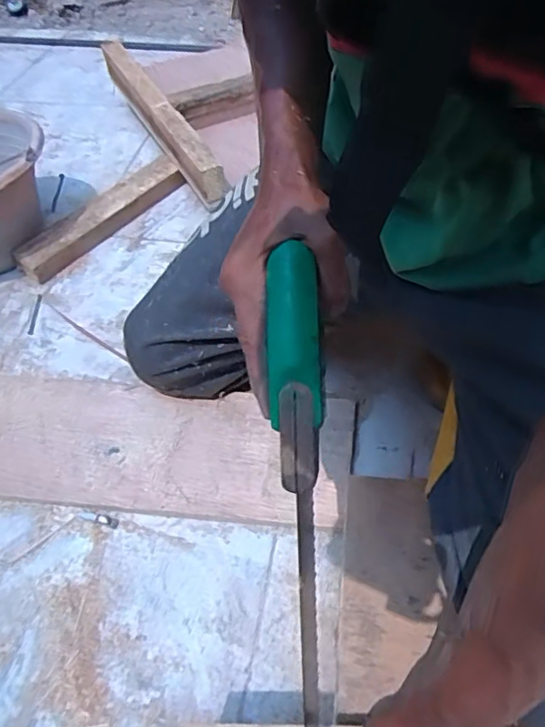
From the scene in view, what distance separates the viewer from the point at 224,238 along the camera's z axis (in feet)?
1.860

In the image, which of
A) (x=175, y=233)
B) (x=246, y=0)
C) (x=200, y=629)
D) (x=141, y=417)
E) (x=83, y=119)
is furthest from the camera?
(x=83, y=119)

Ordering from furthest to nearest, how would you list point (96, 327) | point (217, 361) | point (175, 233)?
point (175, 233) → point (96, 327) → point (217, 361)

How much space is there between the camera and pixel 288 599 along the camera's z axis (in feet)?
1.804

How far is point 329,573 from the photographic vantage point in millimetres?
562

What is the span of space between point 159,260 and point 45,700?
21.53 inches

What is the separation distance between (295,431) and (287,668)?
29.9cm

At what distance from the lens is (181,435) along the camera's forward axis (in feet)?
2.132

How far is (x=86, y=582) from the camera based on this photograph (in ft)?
1.904

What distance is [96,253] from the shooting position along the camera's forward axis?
0.857 meters

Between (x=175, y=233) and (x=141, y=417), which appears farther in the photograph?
(x=175, y=233)

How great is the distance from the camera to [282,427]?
0.323 metres

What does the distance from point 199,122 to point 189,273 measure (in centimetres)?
47.7

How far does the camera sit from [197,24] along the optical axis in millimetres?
1542

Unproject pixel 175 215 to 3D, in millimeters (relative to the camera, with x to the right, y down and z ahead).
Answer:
(-158, -249, 905)

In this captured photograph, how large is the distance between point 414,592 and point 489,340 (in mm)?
216

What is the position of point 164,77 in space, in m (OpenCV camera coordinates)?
(-0.228, -0.613, 1.137)

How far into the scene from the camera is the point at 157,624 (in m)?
0.552

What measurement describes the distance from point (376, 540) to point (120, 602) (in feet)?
0.836

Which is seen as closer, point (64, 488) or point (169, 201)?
point (64, 488)

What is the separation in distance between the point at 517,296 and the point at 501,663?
0.266 metres

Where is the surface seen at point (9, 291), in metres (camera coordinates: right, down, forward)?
(-0.385, -0.112, 0.835)

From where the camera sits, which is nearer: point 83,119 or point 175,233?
point 175,233
